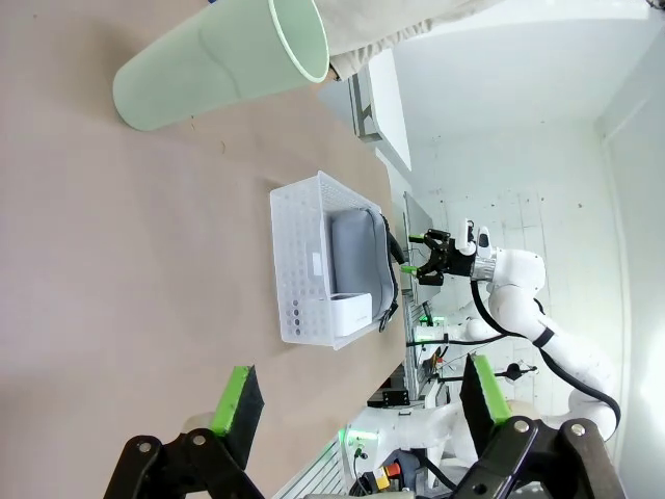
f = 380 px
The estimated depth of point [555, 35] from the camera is 174 cm.
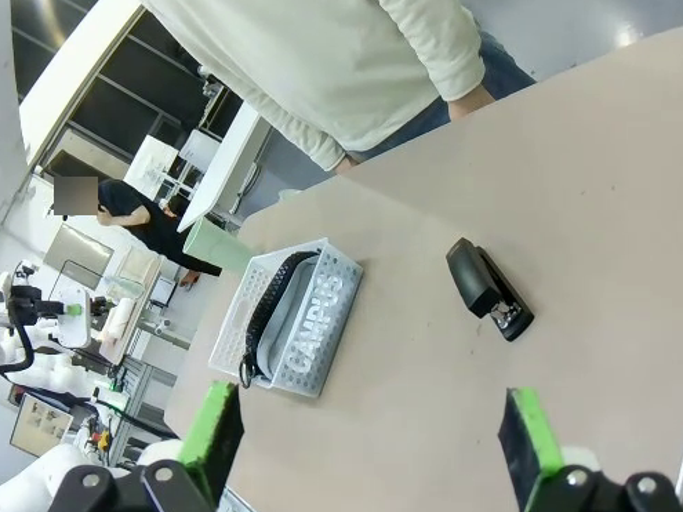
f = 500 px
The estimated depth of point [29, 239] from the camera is 537 cm.
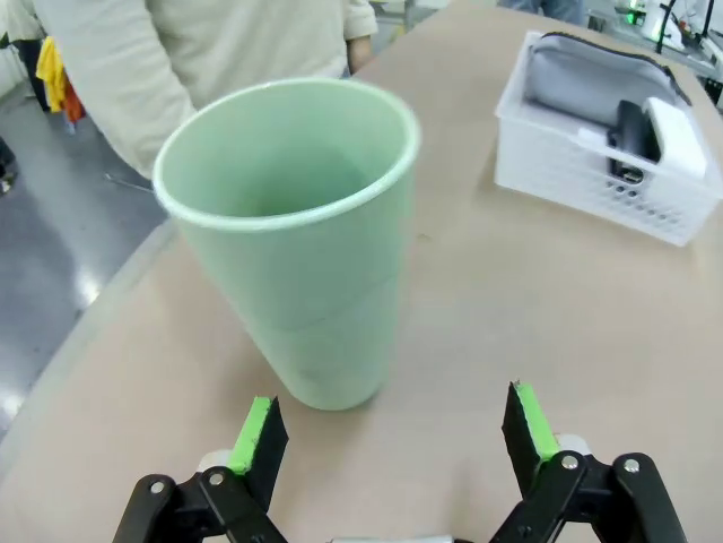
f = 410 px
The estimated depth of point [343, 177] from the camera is 18 cm.
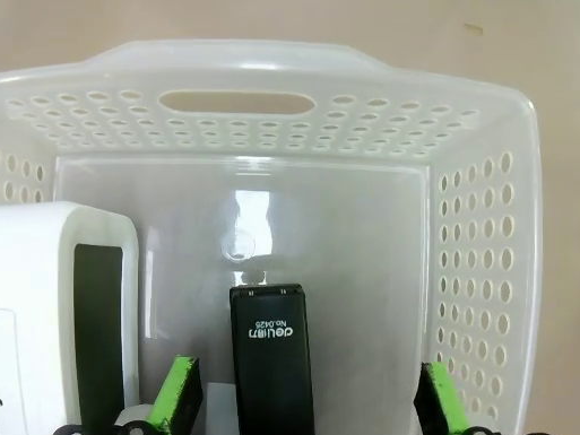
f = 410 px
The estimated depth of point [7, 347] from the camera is 11 cm.
